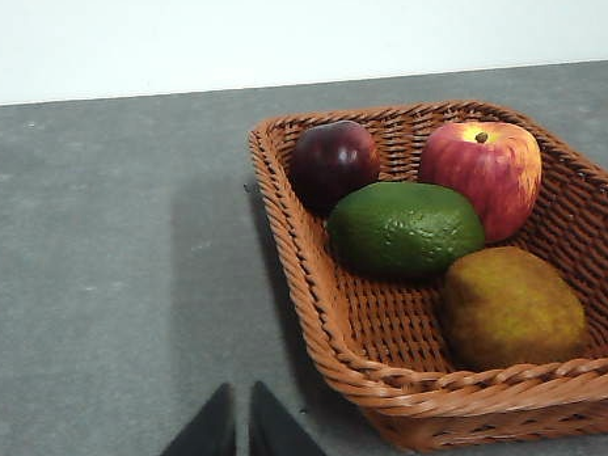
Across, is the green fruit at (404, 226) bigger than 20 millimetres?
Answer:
yes
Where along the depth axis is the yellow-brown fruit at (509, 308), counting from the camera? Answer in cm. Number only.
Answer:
25.4
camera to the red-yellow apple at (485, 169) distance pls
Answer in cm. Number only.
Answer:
33.6
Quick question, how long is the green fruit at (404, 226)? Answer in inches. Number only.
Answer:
3.3
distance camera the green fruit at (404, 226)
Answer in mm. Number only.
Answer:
312
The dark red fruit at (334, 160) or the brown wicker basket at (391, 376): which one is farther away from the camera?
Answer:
dark red fruit
